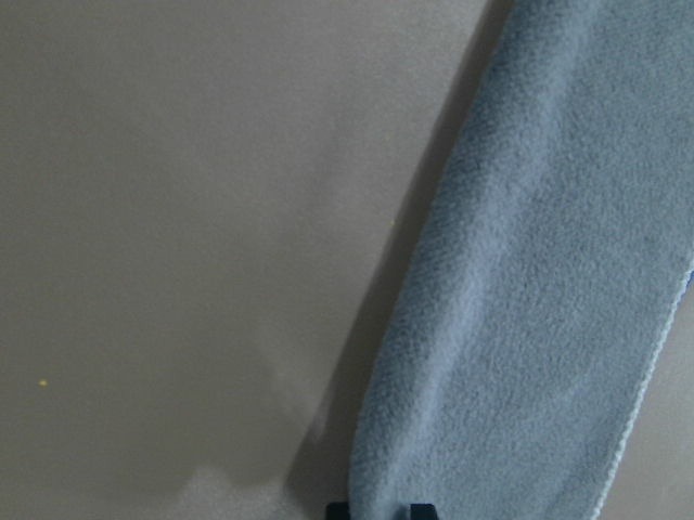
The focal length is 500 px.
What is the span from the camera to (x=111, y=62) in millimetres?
113

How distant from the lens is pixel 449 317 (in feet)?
0.50

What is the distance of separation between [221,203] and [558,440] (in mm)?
148

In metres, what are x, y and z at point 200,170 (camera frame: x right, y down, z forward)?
(-0.036, -0.023, 0.125)

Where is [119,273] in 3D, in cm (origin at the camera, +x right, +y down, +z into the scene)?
(-5.5, 0.3, 12.2)

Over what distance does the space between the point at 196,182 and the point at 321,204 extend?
0.03 meters

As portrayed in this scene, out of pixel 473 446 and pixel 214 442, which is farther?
pixel 473 446

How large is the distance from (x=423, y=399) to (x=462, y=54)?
0.341 ft

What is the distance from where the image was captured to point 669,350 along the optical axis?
0.676 feet

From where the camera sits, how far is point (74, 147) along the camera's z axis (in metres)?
0.11

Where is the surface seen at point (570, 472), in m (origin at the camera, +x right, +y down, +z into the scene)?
(0.085, 0.080, 0.191)

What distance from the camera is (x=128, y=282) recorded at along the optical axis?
12.3cm

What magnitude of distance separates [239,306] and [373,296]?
40mm

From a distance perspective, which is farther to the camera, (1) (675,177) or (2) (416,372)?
(1) (675,177)

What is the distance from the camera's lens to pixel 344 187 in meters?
0.14

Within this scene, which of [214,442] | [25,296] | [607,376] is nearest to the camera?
[25,296]

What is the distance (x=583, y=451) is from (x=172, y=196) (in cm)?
17.5

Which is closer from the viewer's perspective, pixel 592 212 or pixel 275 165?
pixel 275 165

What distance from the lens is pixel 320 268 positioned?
0.14 m

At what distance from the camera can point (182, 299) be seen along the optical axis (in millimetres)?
129

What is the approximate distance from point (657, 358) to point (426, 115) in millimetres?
140

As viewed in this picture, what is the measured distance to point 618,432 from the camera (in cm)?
19.8

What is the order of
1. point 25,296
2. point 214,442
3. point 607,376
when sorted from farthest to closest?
1. point 607,376
2. point 214,442
3. point 25,296
